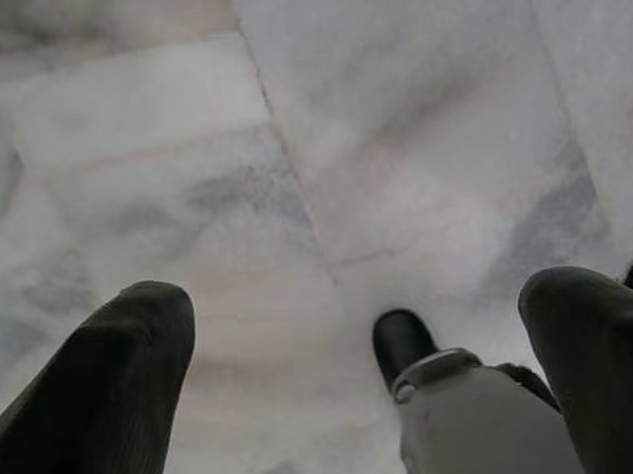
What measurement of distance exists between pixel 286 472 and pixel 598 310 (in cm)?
61.1

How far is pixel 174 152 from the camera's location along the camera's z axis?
2.079 ft

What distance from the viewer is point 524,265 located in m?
0.606

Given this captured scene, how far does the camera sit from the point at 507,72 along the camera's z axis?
0.609 metres

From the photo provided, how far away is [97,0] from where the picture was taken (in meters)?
0.641

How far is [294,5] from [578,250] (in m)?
0.429

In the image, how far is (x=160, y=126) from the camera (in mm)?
635

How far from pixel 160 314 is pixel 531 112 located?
60.6 cm

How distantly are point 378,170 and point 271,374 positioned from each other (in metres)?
0.271

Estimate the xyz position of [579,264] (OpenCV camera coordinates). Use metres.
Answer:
(0.303, 0.032, 0.604)

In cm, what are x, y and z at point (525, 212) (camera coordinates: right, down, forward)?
(24.0, -2.8, 60.6)

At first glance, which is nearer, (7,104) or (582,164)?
(582,164)

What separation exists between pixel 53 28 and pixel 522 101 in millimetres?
554

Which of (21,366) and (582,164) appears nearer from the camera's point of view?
(582,164)

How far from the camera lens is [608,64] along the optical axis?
604mm

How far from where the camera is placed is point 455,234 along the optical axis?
611mm

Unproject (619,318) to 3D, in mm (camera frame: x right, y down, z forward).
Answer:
(44, 12, 76)

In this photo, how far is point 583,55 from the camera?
1.985ft

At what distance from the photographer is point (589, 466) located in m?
0.082

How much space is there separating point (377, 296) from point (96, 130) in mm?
386
